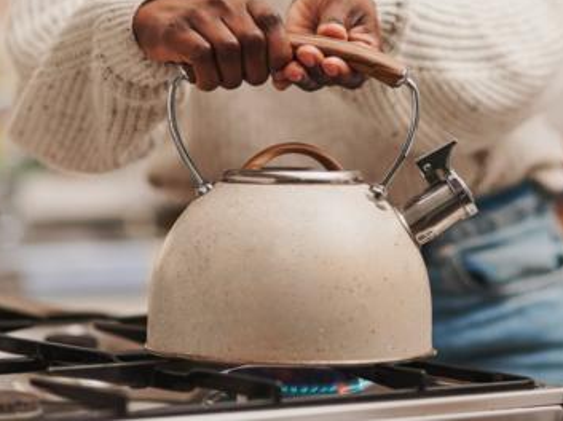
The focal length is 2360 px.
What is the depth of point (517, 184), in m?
2.24
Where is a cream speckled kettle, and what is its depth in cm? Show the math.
Position in the image: (303, 255)
Edges: (150, 329), (460, 179)
Size in pixels = √((460 − 150)² + (329 − 179)²) = 344 px
Physical size ≈ 23.4 cm
Distance from the camera = focal length × physical size ÷ size in pixels = 2360 × 23.4 ÷ 344 = 160.5 cm
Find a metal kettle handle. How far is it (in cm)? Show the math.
Position in the image: (338, 50)
Edges: (169, 126), (415, 85)
Size in pixels = √((415 − 169)² + (126 − 85)²) = 249 px
Physical size ≈ 17.3 cm
Distance from the camera = focal length × physical size ÷ size in pixels = 2360 × 17.3 ÷ 249 = 164.0 cm
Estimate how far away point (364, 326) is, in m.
1.60
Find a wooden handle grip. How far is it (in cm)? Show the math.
Position in the image: (356, 58)
Edges: (289, 34), (404, 75)
Size in pixels = √((404 − 289)² + (75 − 34)²) = 122 px
Physical size ≈ 8.5 cm
Distance from the camera = focal length × physical size ÷ size in pixels = 2360 × 8.5 ÷ 122 = 164.4 cm
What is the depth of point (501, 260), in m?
2.20
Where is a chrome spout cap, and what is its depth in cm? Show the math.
Position in the image: (439, 198)
Edges: (428, 241), (452, 142)
Size in pixels = √((452 − 428)² + (241 − 142)²) = 102 px
Physical size ≈ 7.3 cm
Distance from the camera = focal length × physical size ÷ size in pixels = 2360 × 7.3 ÷ 102 = 168.9 cm
